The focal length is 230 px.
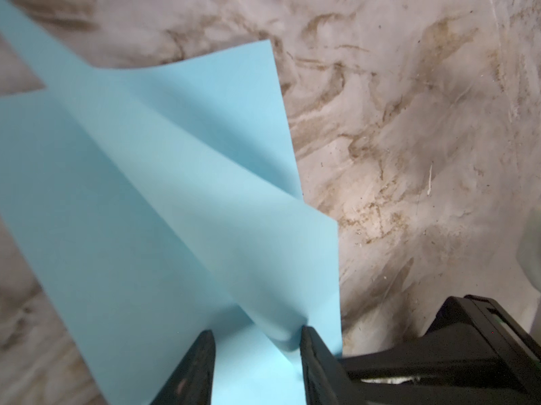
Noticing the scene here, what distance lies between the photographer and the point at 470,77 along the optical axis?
16.1cm

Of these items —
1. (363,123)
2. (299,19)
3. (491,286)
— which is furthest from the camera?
(491,286)

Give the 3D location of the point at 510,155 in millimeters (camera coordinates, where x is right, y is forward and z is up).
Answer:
(190, 197, 35)

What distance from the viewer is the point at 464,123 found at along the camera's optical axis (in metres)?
0.163

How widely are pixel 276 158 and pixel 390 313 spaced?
12.1cm

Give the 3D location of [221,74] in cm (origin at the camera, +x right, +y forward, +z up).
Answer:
(-1.9, 8.6, 4.4)

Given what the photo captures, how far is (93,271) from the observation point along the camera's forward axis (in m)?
0.072

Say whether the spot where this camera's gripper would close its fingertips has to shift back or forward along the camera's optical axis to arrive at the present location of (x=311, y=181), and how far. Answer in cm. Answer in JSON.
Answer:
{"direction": "forward", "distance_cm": 1.8}

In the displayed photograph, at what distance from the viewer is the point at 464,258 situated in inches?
7.18

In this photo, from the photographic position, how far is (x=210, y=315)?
0.092 m

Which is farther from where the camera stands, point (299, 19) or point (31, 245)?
point (299, 19)

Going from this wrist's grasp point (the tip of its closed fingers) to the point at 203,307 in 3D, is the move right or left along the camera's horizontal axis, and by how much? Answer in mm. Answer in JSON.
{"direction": "left", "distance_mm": 21}

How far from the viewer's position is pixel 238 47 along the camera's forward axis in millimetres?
88

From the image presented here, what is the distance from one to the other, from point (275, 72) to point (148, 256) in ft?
0.275

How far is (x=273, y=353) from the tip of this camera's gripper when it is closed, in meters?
0.023

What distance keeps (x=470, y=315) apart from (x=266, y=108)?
0.144 m

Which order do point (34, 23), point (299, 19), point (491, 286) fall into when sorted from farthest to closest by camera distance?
point (491, 286) → point (299, 19) → point (34, 23)

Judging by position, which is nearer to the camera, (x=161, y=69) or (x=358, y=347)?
(x=161, y=69)

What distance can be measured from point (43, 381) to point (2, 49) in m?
0.094

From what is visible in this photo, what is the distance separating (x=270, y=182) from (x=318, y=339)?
60mm

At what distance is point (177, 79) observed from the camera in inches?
3.11

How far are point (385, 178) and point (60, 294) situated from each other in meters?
0.152

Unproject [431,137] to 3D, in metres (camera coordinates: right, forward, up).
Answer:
(0.097, 0.148, 0.037)

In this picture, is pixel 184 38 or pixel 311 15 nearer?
pixel 184 38

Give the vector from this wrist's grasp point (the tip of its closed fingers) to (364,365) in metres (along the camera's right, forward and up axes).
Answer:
(0.053, 0.019, -0.019)

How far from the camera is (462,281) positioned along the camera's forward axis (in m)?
0.184

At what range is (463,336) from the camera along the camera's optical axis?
0.115 m
